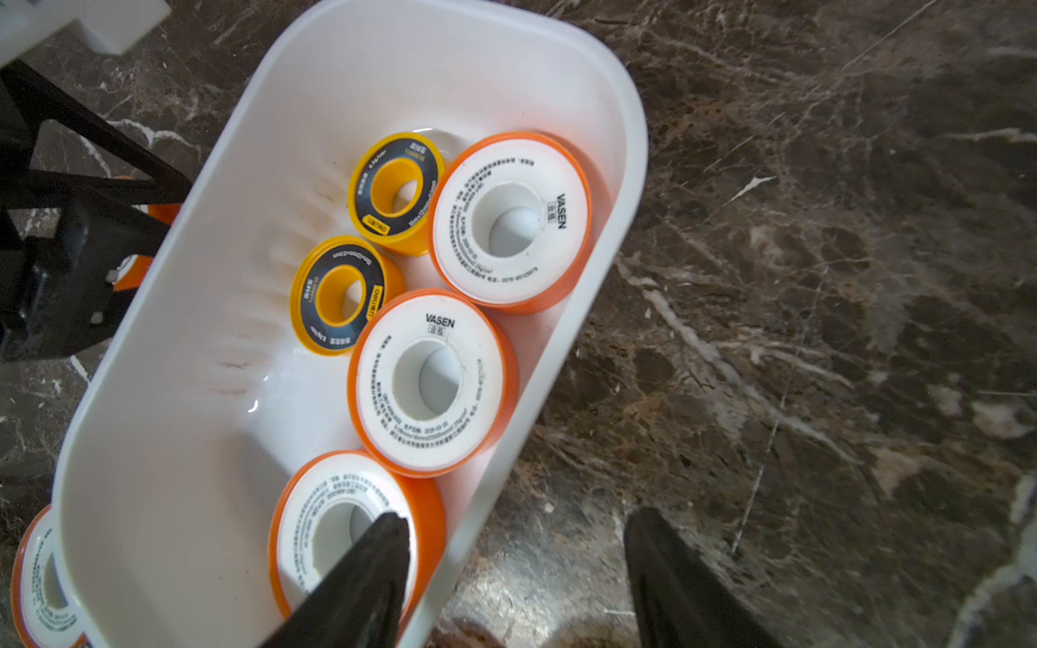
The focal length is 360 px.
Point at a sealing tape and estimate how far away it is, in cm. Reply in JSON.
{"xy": [408, 430], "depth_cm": 15.0}
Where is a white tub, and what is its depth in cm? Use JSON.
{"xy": [210, 406], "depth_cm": 18.9}
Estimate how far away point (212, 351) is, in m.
0.177
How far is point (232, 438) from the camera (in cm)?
20.2
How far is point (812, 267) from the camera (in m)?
0.144
